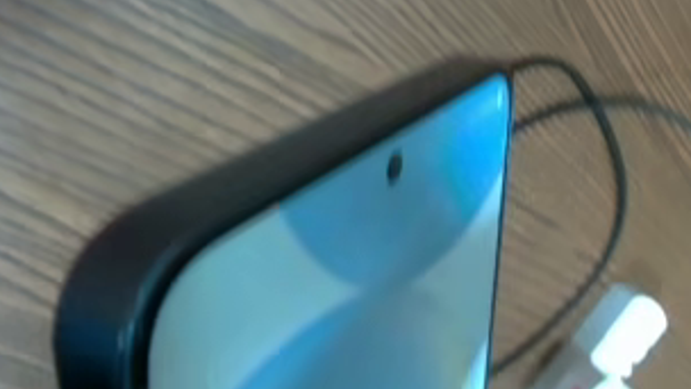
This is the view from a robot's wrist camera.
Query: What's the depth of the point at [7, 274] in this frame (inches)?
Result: 12.2 in
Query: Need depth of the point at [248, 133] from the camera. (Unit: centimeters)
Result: 32.4 cm
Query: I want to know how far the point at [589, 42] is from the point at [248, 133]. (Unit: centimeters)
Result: 19.4 cm
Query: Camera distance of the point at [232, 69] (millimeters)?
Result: 308 mm
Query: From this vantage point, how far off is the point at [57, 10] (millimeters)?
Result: 270 mm
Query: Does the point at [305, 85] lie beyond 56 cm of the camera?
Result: No
